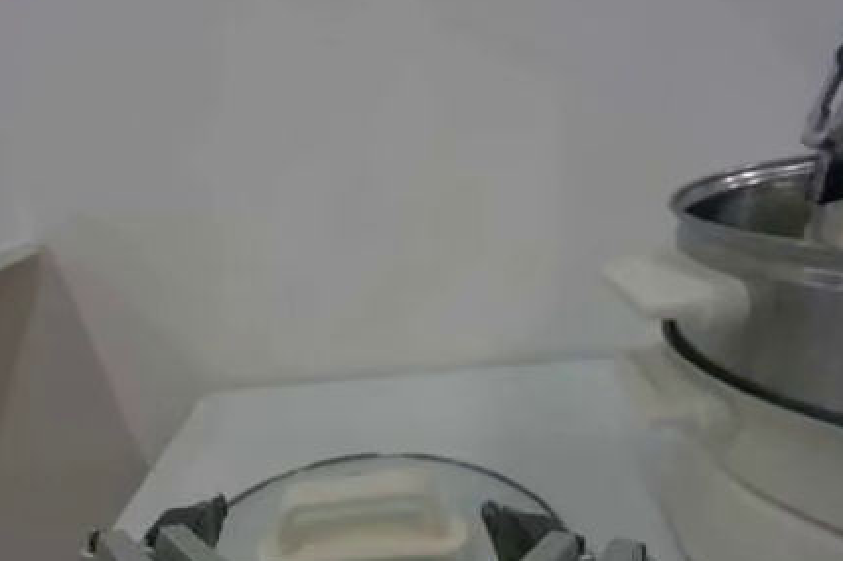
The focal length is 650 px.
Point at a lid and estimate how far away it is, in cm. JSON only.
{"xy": [376, 512], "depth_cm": 41.8}
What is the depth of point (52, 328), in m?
0.772
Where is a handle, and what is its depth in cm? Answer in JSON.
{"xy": [670, 287], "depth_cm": 31.2}
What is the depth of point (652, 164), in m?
0.619
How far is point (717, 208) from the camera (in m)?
0.395
